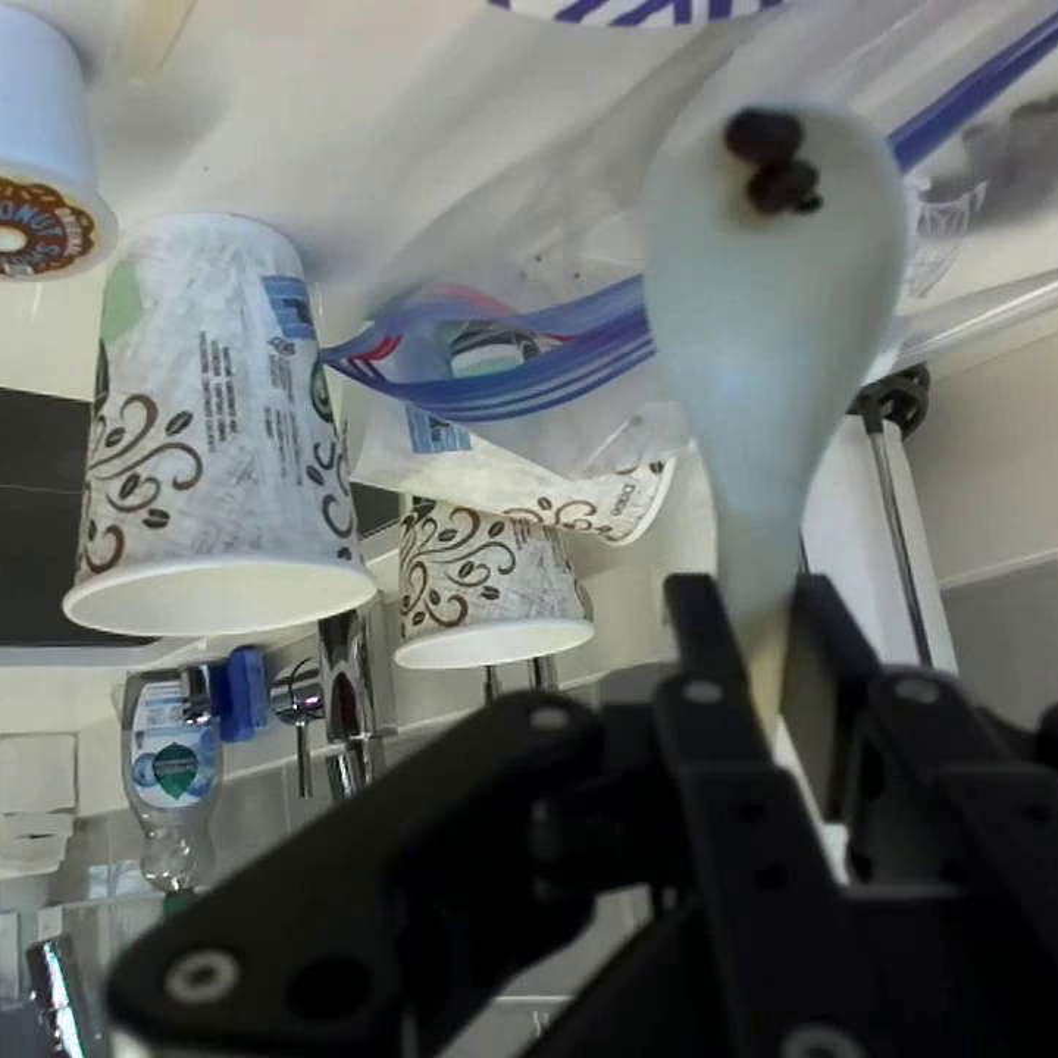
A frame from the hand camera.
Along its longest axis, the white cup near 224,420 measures 126 mm.
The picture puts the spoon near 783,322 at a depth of 150 mm.
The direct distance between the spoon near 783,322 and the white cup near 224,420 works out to 194 mm.
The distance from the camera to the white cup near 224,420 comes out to 300 mm.
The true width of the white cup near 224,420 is 70 mm.
